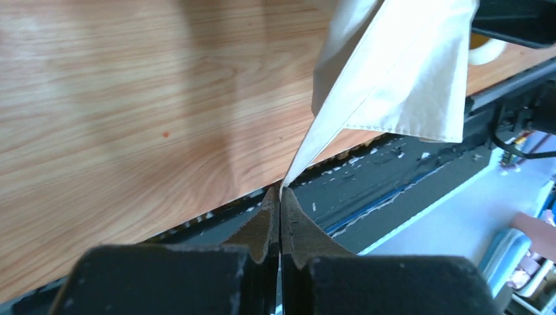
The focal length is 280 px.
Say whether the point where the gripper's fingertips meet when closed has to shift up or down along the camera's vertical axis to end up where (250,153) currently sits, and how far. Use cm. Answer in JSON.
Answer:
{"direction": "up", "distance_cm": 2.1}

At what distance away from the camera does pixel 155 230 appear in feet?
0.545

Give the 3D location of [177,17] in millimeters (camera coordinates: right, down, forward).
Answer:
(-48, -65, 128)

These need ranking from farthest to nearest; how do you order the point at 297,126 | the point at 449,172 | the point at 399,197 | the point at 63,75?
the point at 449,172
the point at 399,197
the point at 297,126
the point at 63,75

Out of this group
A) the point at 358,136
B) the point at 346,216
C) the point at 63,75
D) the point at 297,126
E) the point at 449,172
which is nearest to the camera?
the point at 63,75

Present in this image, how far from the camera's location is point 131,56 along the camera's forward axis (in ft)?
0.409

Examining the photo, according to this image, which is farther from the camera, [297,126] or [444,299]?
[297,126]

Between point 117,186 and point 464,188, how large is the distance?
41.0cm

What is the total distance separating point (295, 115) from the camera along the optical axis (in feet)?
0.608

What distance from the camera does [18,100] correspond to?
0.364 feet

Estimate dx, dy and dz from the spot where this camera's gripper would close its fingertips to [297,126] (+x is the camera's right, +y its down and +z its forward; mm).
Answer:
(11, -40, 41)

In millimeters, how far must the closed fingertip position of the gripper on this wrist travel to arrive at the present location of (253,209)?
57

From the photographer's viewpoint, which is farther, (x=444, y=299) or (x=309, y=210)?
(x=309, y=210)

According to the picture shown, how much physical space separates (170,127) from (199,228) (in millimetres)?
71

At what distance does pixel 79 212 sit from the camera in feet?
0.458

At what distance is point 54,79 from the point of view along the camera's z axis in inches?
4.49

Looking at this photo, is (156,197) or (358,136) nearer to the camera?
(156,197)

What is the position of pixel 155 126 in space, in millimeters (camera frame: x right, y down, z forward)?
(-65, -17, 142)

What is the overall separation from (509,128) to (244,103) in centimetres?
38.0

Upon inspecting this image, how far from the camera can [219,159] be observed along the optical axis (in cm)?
17.0

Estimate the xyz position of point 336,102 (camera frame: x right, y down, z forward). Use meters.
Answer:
(0.021, -0.023, 0.112)

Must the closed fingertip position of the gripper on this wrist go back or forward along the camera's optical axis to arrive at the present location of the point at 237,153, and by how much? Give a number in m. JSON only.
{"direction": "forward", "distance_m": 0.025}

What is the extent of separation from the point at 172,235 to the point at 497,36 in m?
0.209

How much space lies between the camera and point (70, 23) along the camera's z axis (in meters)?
0.110

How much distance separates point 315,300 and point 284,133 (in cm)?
15.9

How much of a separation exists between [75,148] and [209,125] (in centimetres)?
6.3

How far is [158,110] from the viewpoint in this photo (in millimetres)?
140
